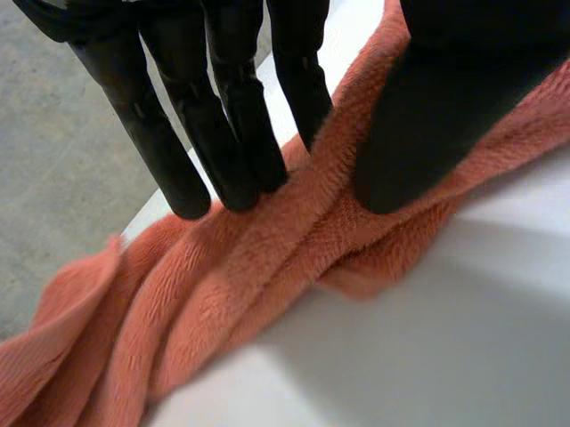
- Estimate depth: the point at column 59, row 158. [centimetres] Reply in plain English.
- 45 centimeters.
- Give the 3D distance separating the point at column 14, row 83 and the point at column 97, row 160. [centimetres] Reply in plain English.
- About 12 centimeters apart.
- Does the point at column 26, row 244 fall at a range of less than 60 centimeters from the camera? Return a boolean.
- true
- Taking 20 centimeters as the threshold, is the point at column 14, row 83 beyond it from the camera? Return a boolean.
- true
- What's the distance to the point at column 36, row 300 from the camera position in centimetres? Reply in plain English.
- The depth is 47 centimeters.
